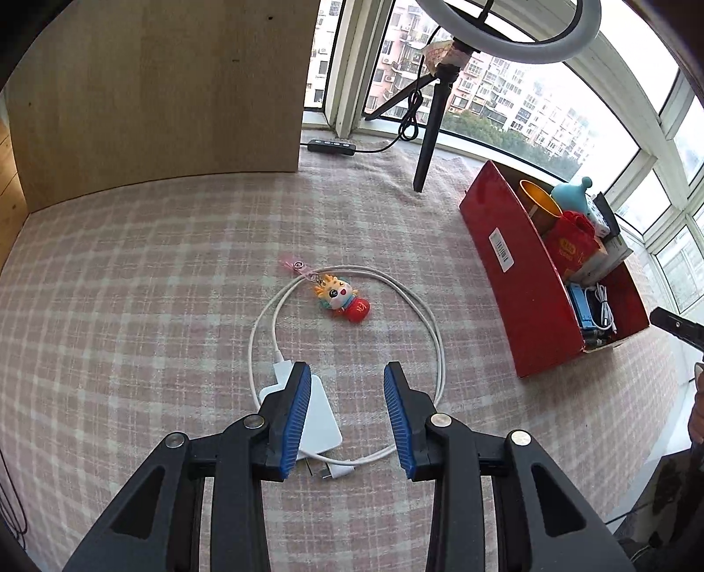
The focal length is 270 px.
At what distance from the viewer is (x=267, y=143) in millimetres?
274

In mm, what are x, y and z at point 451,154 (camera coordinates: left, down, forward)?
(-194, -267, 426)

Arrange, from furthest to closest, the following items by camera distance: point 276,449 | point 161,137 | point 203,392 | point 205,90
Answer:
point 161,137
point 205,90
point 203,392
point 276,449

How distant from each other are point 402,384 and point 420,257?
0.207 metres

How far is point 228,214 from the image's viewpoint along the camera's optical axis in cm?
26.2

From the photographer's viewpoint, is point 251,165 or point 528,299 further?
point 251,165

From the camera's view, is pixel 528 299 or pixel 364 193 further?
pixel 364 193

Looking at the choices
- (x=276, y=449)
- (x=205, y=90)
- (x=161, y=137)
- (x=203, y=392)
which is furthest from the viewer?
(x=161, y=137)

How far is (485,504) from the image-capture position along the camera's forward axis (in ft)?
0.537

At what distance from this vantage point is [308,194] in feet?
0.972

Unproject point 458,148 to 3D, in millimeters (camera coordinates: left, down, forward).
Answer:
(-209, -281, 422)

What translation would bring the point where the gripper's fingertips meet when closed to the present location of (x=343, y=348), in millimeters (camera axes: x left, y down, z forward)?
(3, 6, 85)

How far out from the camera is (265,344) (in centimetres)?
20.5

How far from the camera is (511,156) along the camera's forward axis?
18.24 inches

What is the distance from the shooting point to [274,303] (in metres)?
0.224

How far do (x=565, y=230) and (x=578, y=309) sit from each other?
12.6cm

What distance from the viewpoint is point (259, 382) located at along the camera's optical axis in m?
0.190

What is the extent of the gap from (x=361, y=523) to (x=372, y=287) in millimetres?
204

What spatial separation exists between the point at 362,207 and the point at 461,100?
326 millimetres

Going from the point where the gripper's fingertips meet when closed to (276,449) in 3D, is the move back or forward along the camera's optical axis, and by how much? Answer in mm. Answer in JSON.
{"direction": "back", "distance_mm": 63}

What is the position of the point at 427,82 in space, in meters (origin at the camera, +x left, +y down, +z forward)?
(-0.107, -0.288, 0.262)

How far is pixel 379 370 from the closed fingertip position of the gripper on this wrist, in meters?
0.089

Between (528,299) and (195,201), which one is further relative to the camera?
(195,201)

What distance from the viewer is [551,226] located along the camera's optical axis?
0.844 feet

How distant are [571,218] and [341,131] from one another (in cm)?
35.3

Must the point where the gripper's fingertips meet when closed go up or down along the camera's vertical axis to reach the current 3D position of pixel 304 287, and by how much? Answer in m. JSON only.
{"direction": "up", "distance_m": 0.044}

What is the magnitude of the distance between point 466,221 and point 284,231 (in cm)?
23.2
